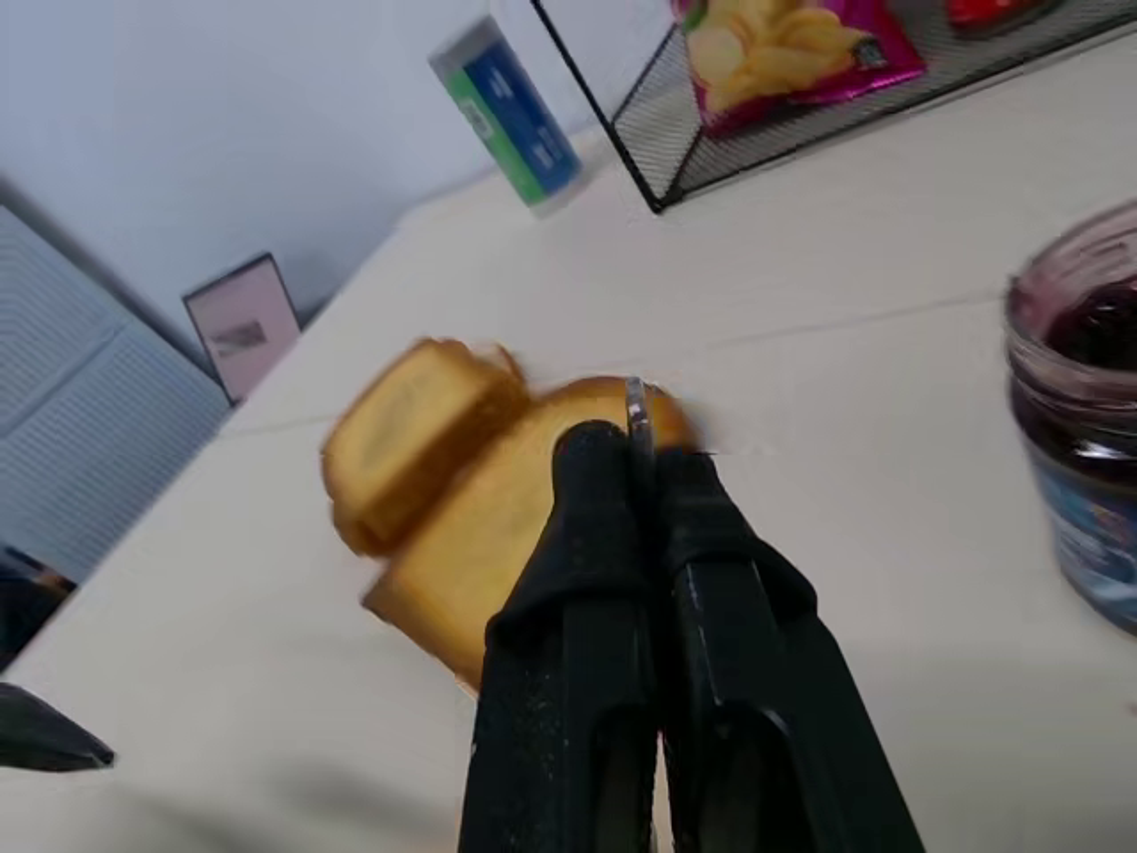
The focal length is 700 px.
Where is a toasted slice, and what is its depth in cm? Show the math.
Location: (455, 573)
Edge pixels: (419, 644), (618, 379)
Apparent span = sqrt((618 - 419)^2 + (644 - 379)^2) = 331 px
Actual span: about 13.6 cm
Depth = focal length * actual span / apparent span = 700 * 13.6 / 331 = 28.8 cm
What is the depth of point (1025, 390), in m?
0.13
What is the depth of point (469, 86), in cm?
50.9
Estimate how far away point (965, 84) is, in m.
0.34
